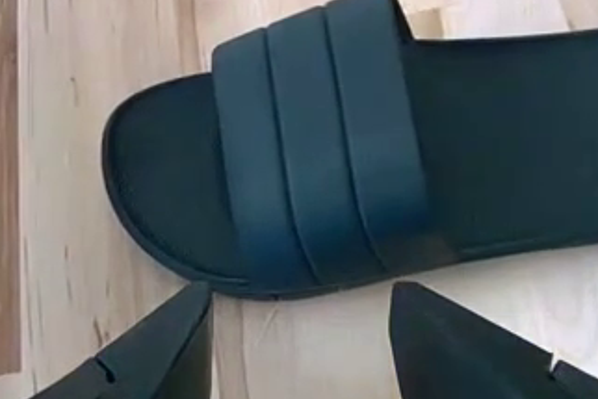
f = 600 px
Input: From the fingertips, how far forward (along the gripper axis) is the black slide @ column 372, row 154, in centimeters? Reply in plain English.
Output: Projected onto the approach axis, the distance from the fingertips to the black slide @ column 372, row 154 comes to 10.1 centimeters.
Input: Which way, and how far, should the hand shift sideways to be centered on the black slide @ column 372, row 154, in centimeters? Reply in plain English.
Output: For the fingers to line up with the black slide @ column 372, row 154, the hand should shift 2.8 centimeters to the right.
